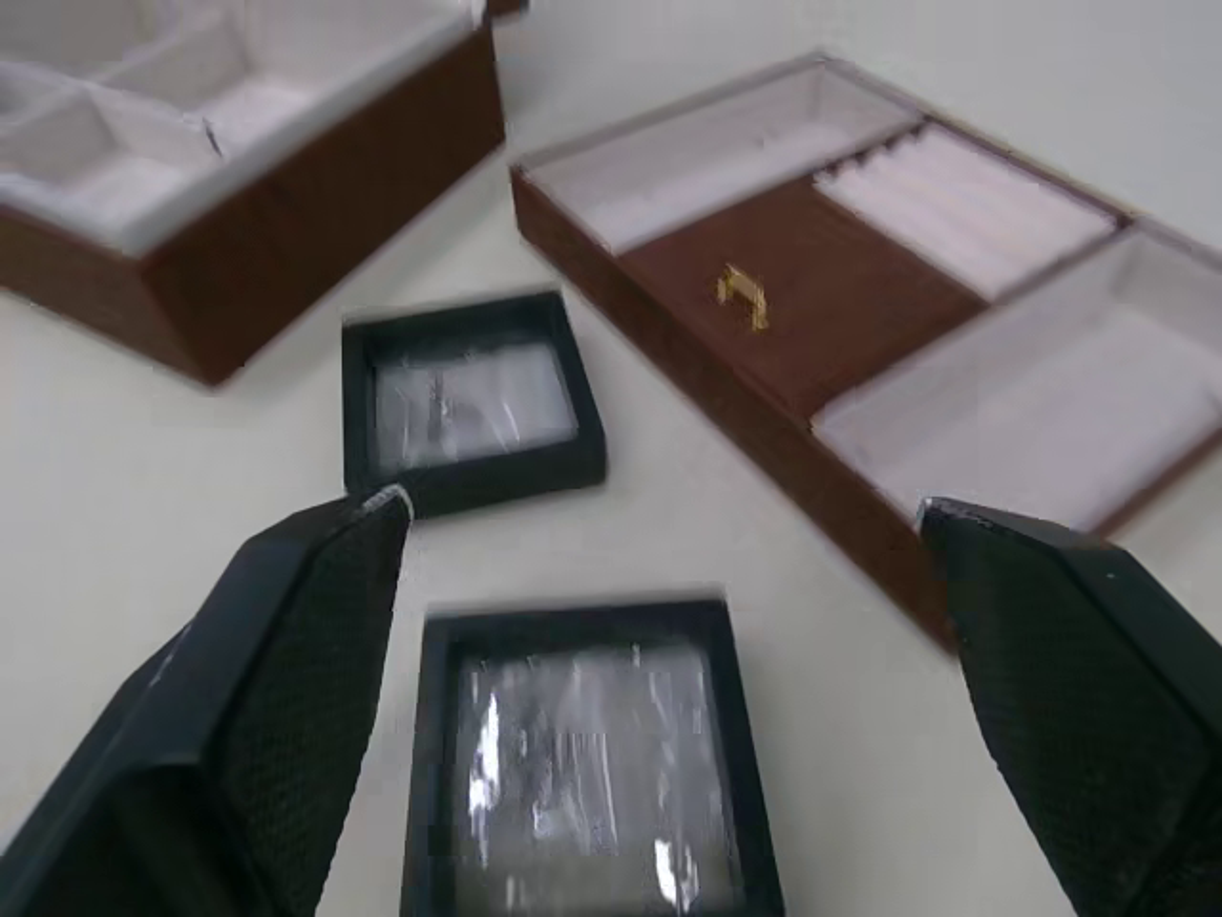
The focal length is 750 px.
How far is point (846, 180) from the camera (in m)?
0.260
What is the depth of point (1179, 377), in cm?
21.8
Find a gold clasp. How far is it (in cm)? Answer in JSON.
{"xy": [732, 281], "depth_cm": 22.1}
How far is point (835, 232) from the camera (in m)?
0.240
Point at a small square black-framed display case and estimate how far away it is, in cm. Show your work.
Location: (562, 457)
Opposite edges: (344, 427), (589, 387)
Apparent size = √((589 - 344)² + (427 - 387)²) = 248 px
Actual size ≈ 6.5 cm
Depth = focal length · actual size / apparent size = 750 · 6.5 / 248 = 19.7 cm
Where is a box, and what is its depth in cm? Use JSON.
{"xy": [905, 314], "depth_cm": 21.5}
